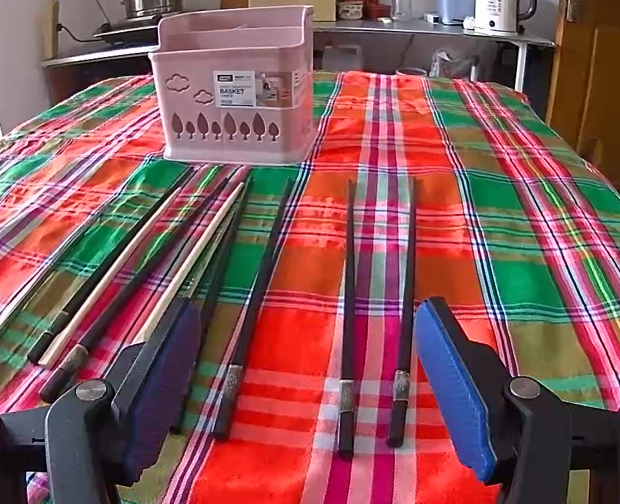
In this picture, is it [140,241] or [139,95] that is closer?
[140,241]

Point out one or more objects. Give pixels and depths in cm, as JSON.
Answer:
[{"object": "wooden door", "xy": [616, 12], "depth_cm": 97.2}]

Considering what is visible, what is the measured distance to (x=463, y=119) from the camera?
0.481 m

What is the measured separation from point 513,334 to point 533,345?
0.044 ft

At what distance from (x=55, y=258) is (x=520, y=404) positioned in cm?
29.8

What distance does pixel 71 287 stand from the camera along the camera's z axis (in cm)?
24.4

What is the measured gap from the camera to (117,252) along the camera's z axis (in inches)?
10.78

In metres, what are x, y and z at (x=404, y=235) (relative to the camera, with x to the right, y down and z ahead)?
(0.064, -0.011, 0.284)

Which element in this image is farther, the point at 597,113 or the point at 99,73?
the point at 99,73

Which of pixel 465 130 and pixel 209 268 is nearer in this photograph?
pixel 209 268

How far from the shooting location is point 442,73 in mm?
1438

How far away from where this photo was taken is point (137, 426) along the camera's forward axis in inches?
2.75

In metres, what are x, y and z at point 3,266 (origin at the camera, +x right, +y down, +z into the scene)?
(-0.231, 0.018, 0.259)

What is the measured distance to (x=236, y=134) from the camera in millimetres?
375

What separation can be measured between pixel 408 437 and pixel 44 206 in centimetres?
34.3

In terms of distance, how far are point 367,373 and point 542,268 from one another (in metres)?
0.141

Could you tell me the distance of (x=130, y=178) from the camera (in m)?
0.363

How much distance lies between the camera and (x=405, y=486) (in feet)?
0.476
